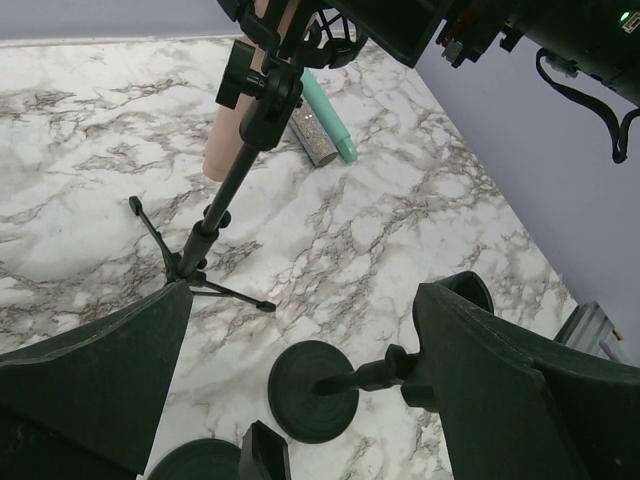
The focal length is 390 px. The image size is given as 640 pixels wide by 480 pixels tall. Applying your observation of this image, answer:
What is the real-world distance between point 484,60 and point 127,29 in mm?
647

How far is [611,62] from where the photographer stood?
164 mm

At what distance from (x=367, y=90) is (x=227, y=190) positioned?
57.6 centimetres

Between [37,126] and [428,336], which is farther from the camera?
[37,126]

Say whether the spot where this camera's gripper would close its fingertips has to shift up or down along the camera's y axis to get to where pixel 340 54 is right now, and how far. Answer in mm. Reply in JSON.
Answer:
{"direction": "up", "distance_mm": 122}

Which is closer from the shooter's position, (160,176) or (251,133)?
(251,133)

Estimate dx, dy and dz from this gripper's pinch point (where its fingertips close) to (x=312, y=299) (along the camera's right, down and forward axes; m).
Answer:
(-0.006, 0.050, 0.344)

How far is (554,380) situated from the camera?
0.205ft

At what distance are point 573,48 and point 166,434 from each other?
0.41 m

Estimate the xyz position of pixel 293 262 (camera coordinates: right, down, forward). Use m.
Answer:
(-0.037, 0.023, 0.502)

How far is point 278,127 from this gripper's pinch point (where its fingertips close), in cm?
8.8

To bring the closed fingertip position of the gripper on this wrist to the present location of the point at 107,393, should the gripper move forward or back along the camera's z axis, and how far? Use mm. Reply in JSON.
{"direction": "back", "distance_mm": 58}

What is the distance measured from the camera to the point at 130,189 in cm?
43.8

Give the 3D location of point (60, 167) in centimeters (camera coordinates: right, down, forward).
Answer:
(-27.8, -8.2, 41.1)

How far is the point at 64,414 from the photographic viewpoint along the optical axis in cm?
7.6

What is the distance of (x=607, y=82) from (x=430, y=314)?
0.459 ft

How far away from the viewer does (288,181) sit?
21.73 inches

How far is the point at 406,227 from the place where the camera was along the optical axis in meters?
0.63

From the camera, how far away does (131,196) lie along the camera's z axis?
42.9cm

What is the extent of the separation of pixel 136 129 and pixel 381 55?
546mm

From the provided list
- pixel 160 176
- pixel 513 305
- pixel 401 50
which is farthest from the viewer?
pixel 513 305

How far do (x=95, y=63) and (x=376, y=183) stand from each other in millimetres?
421

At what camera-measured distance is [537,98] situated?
0.74 meters

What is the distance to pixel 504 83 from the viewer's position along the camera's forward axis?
77.0 cm

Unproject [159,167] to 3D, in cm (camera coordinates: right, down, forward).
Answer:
(-19.5, -9.2, 46.6)

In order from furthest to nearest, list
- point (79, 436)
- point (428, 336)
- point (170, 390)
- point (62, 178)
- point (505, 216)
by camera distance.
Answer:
point (505, 216)
point (62, 178)
point (170, 390)
point (428, 336)
point (79, 436)

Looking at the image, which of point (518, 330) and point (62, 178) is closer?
point (518, 330)
